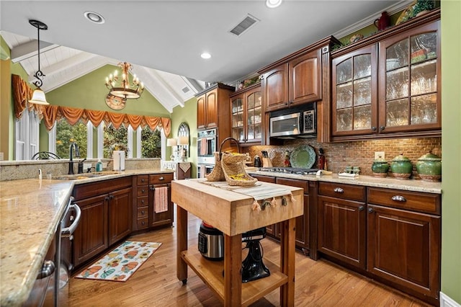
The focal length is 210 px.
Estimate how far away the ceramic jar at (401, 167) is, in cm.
215.0
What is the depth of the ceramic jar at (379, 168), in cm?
232.4
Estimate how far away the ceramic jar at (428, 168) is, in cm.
193.1
